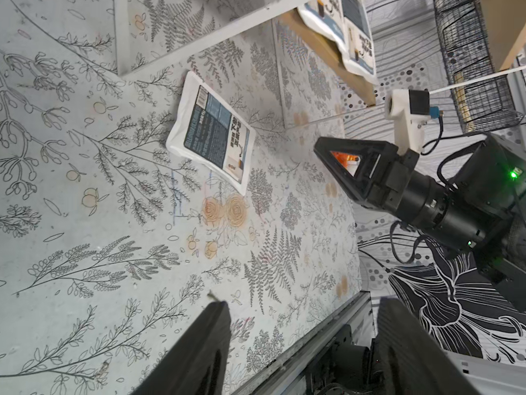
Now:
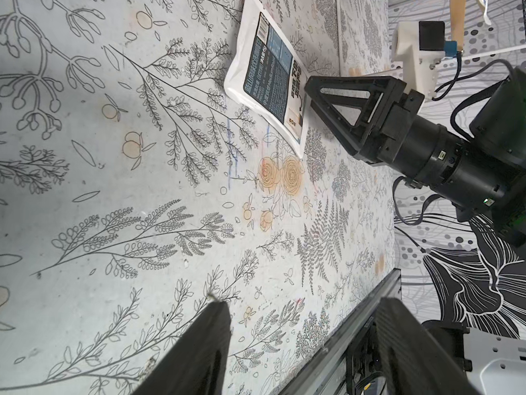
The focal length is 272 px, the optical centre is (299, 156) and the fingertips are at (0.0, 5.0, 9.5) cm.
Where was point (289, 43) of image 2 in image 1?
[228, 104]
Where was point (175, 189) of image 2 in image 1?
[125, 227]
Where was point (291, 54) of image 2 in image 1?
[230, 113]
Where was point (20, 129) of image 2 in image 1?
[8, 194]
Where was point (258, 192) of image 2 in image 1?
[202, 226]
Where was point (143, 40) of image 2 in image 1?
[99, 121]
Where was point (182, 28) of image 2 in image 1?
[131, 108]
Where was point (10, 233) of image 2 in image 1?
out of view
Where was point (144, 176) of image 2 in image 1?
[99, 220]
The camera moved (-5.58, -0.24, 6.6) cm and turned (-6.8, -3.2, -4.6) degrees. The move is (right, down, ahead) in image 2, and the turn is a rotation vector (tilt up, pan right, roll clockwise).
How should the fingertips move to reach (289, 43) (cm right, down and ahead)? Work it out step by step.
Same point in image 1: (228, 104)
Lens distortion: small
With the camera's turn undone = (228, 104) rotated by (6.8, 3.2, 4.6) degrees = (248, 65)
Disparity in x = 248 - 289 = -41 px
Pixels from centre = 248 - 299 = -51 px
Depth = (focal length · move right - pixels from centre · move ahead) / disparity = (272 · (-5.58) - (-51) · 6.6) / (-41) = (-1517.76 - (-336.6)) / (-41) = -1181.16 / (-41) = 28.8 cm
Right of the camera ≈ -1.1 cm
Down from the camera ≈ -11.2 cm
Offset = (right, down, depth) - fingertips = (-1.1, -11.2, 28.8) - (0.0, 5.0, 9.5) = (-1.1, -16.2, 19.3) cm
Would closing now pinch that exact spot? no
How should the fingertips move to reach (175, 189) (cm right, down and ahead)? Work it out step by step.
Same point in image 1: (125, 227)
Lens distortion: small
With the camera's turn undone = (125, 227) rotated by (6.8, 3.2, 4.6) degrees = (145, 179)
Disparity in x = 145 - 175 = -30 px
Pixels from centre = 145 - 299 = -154 px
Depth = (focal length · move right - pixels from centre · move ahead) / disparity = (272 · (-5.58) - (-154) · 6.6) / (-30) = (-1517.76 - (-1016.4)) / (-30) = -501.36 / (-30) = 16.7 cm
Right of the camera = (x - centre x) · depth / focal length = (175 - 299) · 16.7 / 272 = -7.6 cm
Down from the camera = (y - centre y) · depth / focal length = (189 - 156) · 16.7 / 272 = 2.0 cm
Offset = (right, down, depth) - fingertips = (-7.6, 2.0, 16.7) - (0.0, 5.0, 9.5) = (-7.6, -3.0, 7.2) cm
Would closing now pinch that exact spot? no
